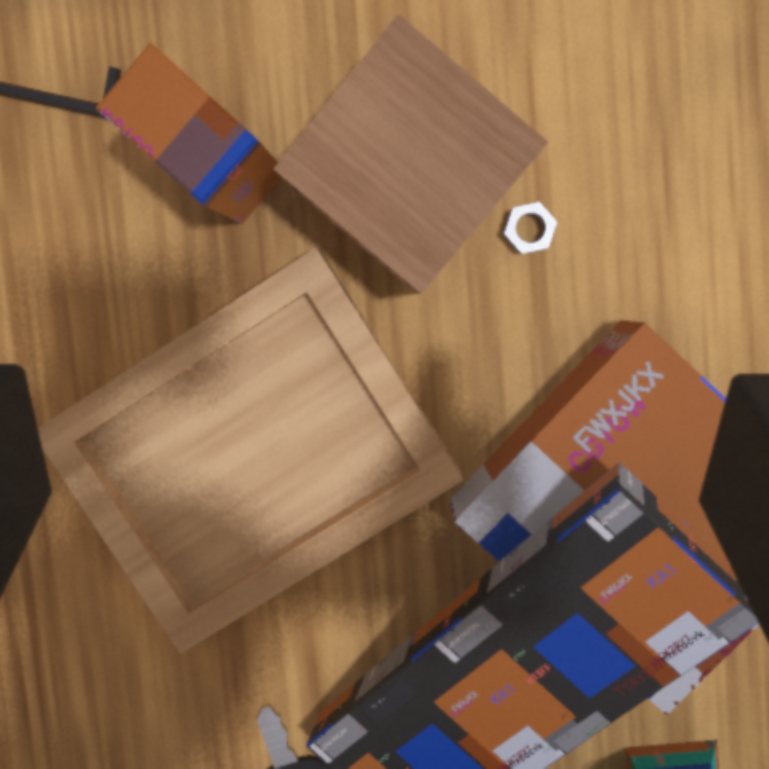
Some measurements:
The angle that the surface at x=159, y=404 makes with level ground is 0 degrees.
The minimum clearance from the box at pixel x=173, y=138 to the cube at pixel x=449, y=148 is 0.2 in.
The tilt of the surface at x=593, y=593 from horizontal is 18 degrees.
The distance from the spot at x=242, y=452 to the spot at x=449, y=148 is 4.1 in.
